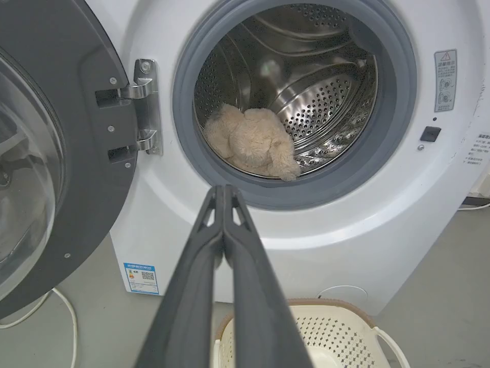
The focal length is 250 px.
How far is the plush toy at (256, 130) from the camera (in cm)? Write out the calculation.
Actual size ≈ 12.7 cm
Edge pixels: (247, 171), (262, 108)
Apparent size = √((262 - 247)² + (171 - 108)²) = 65 px
Depth = focal length · actual size / apparent size = 250 · 12.7 / 65 = 48.8 cm
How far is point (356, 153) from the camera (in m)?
0.432
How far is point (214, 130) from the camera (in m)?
0.504
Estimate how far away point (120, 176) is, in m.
0.345
